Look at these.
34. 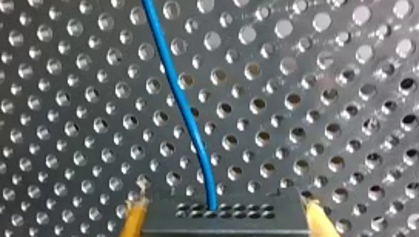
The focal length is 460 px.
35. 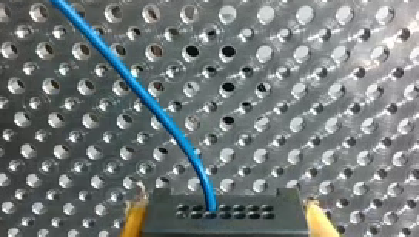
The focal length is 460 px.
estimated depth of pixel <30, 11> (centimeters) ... 25
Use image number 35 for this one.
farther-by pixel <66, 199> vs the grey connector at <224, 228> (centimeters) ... 19
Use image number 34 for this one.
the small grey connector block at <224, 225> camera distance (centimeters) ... 11
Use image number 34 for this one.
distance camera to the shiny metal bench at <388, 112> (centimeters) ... 25
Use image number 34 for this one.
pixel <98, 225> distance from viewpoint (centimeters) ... 31
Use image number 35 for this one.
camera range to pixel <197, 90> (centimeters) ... 27
